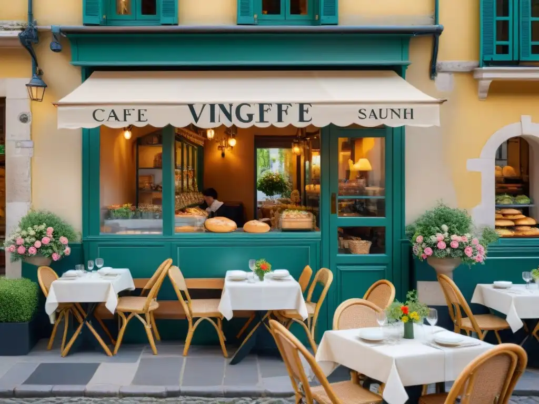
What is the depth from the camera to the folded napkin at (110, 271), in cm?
745.3
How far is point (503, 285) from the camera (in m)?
7.168
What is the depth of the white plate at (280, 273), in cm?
729.3
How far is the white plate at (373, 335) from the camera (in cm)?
466.0
